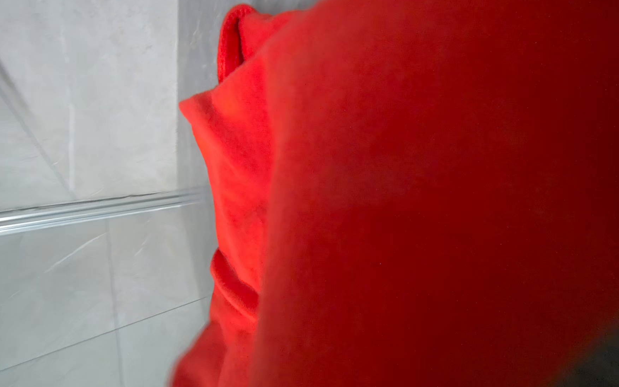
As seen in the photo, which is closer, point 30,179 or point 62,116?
point 62,116

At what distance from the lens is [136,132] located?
434mm

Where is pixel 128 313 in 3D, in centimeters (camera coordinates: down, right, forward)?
(26.5, -42.6, 53.9)

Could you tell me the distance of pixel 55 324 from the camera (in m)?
0.479

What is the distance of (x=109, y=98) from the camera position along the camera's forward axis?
1.186 feet

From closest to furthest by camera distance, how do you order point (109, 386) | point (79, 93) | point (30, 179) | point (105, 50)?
point (105, 50), point (79, 93), point (30, 179), point (109, 386)

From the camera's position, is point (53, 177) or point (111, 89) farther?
point (53, 177)

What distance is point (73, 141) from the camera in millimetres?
399

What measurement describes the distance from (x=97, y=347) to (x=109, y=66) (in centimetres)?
53.8

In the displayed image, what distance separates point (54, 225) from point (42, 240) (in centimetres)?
3.5

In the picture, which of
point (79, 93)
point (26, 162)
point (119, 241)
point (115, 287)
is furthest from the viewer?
point (119, 241)

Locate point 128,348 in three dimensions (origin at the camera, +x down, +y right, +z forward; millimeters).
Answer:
(325, -407, 514)

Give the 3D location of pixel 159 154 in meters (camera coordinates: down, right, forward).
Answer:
(-0.080, -0.326, 0.506)

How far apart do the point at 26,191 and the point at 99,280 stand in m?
0.226

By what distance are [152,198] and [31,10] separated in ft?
1.505

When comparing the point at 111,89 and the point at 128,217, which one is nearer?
the point at 111,89

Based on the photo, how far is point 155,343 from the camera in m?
0.537

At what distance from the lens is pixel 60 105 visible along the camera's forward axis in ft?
1.122

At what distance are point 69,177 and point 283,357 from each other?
0.631 metres

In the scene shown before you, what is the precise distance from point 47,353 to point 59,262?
174 mm

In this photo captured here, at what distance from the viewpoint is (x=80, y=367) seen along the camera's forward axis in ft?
1.538

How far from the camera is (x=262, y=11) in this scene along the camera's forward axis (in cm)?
12.5

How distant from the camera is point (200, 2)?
0.211 metres
